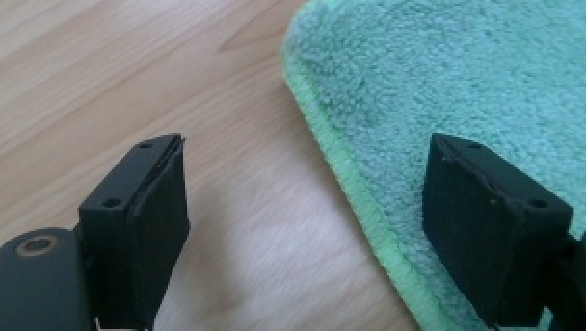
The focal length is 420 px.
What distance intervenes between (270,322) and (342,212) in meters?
0.033

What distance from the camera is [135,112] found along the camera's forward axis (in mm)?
126

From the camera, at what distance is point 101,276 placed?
7.0 cm

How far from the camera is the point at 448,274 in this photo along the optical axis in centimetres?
9.1

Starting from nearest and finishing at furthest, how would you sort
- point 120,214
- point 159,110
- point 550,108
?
point 120,214 < point 550,108 < point 159,110

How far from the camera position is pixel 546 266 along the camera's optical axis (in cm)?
7.0

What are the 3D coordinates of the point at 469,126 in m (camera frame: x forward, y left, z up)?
(0.104, -0.043, 0.010)

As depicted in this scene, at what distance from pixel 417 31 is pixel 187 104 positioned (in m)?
0.068

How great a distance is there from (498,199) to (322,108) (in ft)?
0.153

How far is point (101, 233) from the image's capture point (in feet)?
0.223

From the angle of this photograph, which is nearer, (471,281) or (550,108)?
(471,281)

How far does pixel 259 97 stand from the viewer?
0.413 ft

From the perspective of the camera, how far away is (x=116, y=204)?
70 mm

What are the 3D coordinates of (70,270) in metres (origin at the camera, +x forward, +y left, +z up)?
(0.061, 0.033, -0.016)

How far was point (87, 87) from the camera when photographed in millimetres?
131

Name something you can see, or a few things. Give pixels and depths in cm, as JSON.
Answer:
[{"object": "green towel", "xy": [525, 56], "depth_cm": 11.1}]

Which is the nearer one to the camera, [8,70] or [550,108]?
[550,108]

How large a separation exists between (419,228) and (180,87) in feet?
0.268
